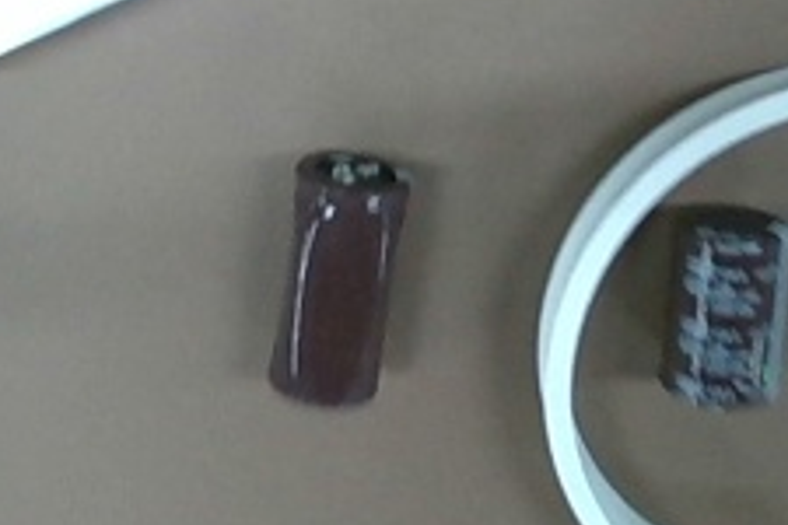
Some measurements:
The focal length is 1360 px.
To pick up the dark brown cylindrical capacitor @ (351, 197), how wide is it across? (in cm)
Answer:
I'd say 2.5 cm.
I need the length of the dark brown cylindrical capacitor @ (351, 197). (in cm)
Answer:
I'd say 6.6 cm.
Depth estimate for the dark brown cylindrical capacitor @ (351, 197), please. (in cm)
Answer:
Approximately 34.0 cm.
